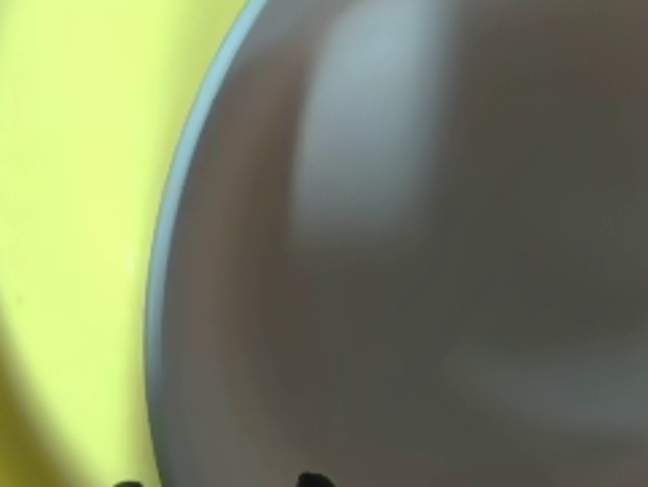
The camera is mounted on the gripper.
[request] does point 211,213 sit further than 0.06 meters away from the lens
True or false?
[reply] True
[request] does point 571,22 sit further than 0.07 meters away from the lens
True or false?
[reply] True
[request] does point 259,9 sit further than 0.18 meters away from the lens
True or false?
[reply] False
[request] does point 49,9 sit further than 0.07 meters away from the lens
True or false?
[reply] True
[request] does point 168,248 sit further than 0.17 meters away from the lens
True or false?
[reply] False
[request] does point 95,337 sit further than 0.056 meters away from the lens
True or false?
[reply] True
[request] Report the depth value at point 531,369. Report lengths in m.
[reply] 0.15 meters
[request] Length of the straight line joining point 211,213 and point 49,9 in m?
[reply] 0.04 meters
